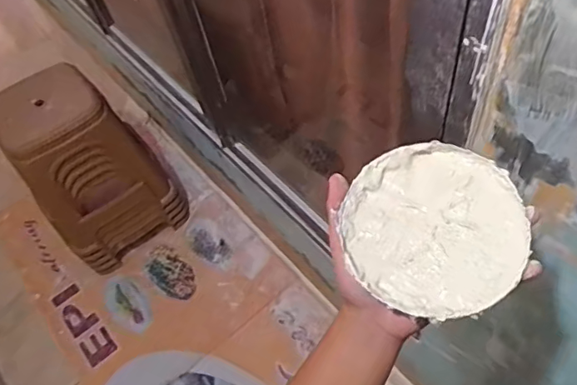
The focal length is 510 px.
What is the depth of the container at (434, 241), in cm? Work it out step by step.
Edge pixels: (337, 230), (531, 230)
True size ≈ 16.2 cm
Apparent size = 531 − 337 = 194 px
Distance = focal length × true size ÷ apparent size = 510 × 16.2 ÷ 194 = 42.6 cm
